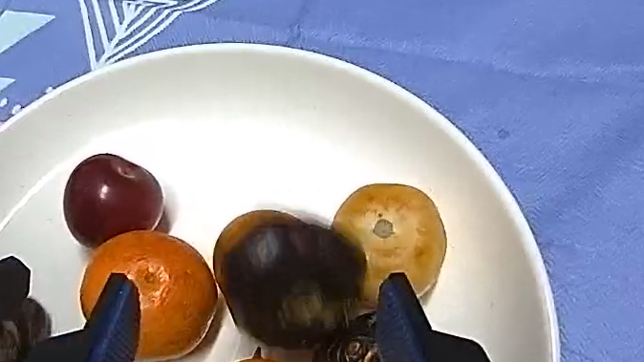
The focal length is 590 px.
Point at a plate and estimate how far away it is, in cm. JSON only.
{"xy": [238, 128], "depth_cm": 25.0}
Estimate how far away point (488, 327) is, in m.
0.177
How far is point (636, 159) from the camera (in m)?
0.216
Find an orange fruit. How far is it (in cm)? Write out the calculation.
Location: (169, 274)
Opposite edges: (97, 250), (204, 332)
Apparent span = √((204 - 97)² + (332 - 250)²) = 135 px
Physical span ≈ 4.5 cm
Depth = focal length × physical span / apparent span = 590 × 4.5 / 135 = 19.7 cm
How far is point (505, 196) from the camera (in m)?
0.185
